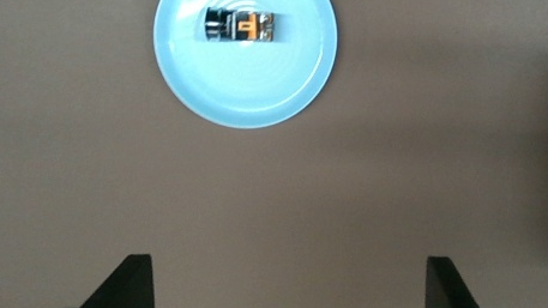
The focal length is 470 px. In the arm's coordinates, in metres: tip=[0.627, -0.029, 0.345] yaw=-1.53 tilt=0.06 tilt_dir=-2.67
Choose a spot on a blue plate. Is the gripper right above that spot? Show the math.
Blue plate: pixel (239, 83)
Spot straight below the gripper: (302, 117)
Gap right in the image ≈ -0.066 m
Gap up in the image ≈ 0.040 m
Image right, in the arm's axes = (cos(yaw), sin(yaw)) = (cos(-1.53), sin(-1.53)) = (0.041, -0.999)
Image up, in the arm's axes = (-sin(yaw), cos(yaw)) = (0.999, 0.041)
Move = gap right × image right + gap up × image up = -0.066 × (0.041, -0.999) + 0.040 × (0.999, 0.041) = (0.037, 0.068) m
Target = tip + move = (0.627, -0.029) + (0.037, 0.068) = (0.664, 0.039) m
Length of the move = √(0.037² + 0.068²) = 0.077 m
Lined up (within 0.02 m)? 0.077 ≥ 0.02, so no
